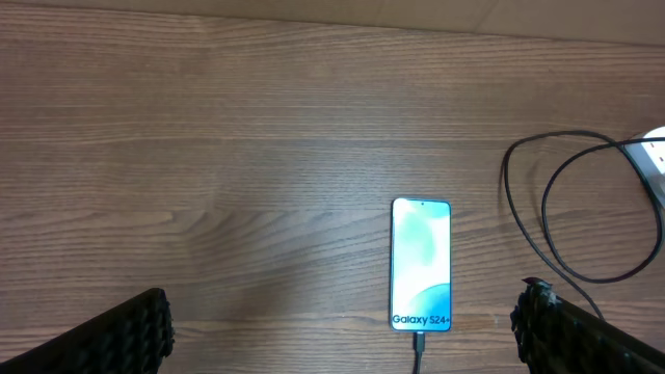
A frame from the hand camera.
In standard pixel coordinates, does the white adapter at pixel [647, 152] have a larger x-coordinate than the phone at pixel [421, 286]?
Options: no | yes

yes

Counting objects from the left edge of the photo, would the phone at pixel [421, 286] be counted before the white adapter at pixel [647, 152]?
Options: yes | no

yes

